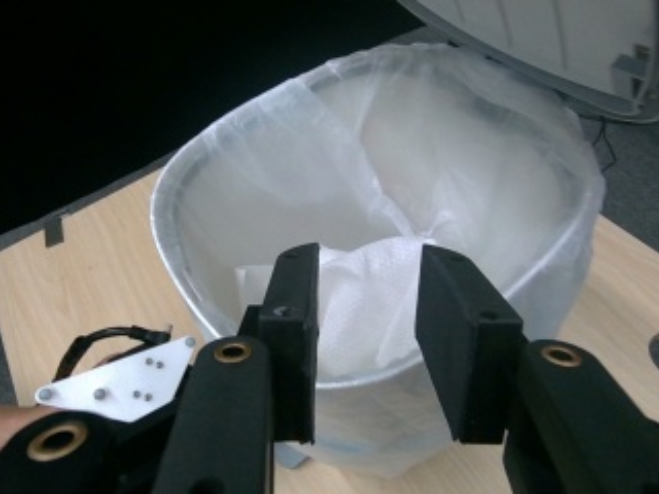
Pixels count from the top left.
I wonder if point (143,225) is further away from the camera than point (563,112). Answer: yes
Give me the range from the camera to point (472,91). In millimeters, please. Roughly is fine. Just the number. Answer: 258
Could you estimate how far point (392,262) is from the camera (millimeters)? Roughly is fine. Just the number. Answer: 286
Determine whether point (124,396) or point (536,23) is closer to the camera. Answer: point (536,23)
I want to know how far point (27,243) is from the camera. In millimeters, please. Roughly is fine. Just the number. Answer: 550
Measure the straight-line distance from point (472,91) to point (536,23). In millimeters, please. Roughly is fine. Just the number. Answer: 68
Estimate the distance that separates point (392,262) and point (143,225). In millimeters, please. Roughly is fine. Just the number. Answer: 379
